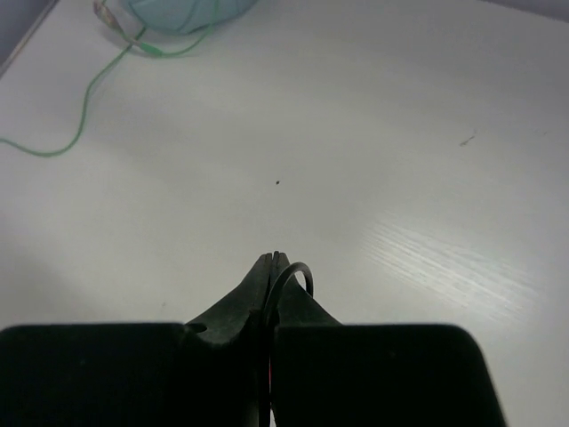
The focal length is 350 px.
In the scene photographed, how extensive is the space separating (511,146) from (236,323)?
1.346 ft

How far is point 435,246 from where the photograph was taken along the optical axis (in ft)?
1.200

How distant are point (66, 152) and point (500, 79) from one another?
1.827 feet

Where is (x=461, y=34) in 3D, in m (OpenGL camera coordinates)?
(0.216, 0.223, -0.426)

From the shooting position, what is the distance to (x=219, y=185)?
16.66 inches

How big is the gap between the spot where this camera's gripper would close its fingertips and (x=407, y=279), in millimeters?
254

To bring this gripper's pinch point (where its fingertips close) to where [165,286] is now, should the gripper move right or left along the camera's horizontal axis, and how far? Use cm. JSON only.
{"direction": "left", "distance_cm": 13.3}

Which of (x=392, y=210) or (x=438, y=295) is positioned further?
(x=392, y=210)

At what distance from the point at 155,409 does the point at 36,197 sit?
0.540 meters

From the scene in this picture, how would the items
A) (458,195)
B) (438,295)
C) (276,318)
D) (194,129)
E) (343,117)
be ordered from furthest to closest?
(194,129) → (343,117) → (458,195) → (438,295) → (276,318)

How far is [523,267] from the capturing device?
347mm

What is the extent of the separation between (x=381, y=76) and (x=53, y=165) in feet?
1.461

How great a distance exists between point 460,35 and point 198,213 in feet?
1.265

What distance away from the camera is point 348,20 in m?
0.457

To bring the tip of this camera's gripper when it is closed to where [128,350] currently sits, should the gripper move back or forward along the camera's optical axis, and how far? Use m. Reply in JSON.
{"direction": "back", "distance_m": 0.117}

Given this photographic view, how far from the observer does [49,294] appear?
421mm

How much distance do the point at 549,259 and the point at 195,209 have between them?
0.382 metres

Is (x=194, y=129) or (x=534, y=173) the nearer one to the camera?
(x=534, y=173)

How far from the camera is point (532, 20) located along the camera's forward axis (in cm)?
41.7

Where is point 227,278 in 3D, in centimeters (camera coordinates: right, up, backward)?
(-6.6, -7.0, -39.2)

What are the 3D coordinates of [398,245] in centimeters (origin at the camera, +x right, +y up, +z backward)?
(11.9, -3.2, -37.1)

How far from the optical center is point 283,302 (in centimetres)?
9.3

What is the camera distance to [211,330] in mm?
72

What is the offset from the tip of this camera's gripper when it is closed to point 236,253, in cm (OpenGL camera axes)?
(-5.1, -2.3, -24.9)

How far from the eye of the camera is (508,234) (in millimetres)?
358

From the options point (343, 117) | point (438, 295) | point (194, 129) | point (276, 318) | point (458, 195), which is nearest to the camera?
point (276, 318)

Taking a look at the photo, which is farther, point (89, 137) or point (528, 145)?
point (89, 137)
